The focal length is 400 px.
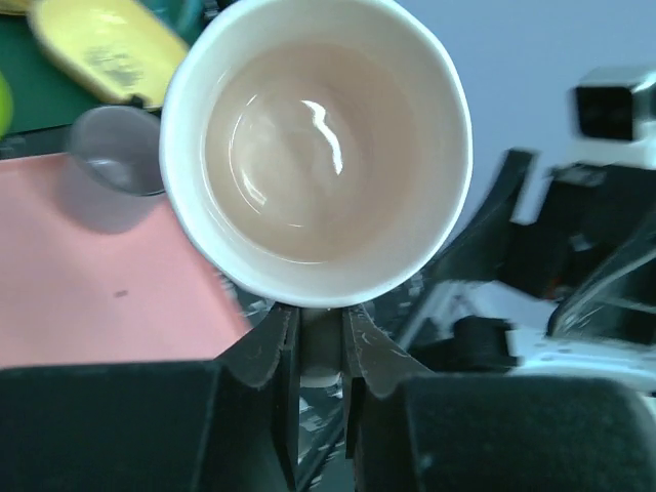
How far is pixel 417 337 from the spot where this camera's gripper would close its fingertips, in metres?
0.54

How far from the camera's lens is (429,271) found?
270mm

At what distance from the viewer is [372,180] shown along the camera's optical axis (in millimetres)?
138

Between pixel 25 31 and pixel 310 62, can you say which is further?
pixel 25 31

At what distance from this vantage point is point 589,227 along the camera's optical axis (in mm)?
250

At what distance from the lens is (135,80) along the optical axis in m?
0.47

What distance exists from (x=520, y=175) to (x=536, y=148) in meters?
0.45

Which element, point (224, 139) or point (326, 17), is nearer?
point (326, 17)

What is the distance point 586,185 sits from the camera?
260 millimetres

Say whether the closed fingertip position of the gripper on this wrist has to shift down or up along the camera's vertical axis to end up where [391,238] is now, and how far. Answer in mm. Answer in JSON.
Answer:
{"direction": "up", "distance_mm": 23}

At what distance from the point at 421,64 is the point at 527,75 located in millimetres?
646

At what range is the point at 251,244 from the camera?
0.13 m

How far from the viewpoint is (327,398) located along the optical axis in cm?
48.3

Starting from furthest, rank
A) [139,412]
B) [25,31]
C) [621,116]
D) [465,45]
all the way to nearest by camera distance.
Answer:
[465,45], [25,31], [621,116], [139,412]

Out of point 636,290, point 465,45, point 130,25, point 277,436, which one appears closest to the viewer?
point 277,436

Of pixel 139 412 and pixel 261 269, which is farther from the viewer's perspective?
pixel 261 269

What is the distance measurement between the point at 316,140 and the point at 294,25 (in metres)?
0.04

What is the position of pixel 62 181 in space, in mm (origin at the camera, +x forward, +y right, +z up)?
(352, -238, 60)

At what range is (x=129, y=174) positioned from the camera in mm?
383

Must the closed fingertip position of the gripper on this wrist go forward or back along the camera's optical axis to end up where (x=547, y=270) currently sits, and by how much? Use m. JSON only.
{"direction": "forward", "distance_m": 0.122}

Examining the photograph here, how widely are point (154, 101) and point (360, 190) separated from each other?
421 millimetres

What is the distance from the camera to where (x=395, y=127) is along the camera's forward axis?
0.13 m

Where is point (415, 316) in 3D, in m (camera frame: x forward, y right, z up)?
(0.678, 0.146, -0.113)

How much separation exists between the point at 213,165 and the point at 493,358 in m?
0.47

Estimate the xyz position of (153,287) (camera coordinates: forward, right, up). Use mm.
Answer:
(392, -174, -37)

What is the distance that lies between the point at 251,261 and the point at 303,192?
34 mm

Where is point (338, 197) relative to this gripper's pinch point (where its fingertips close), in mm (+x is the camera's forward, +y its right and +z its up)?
(-8, 5, 38)
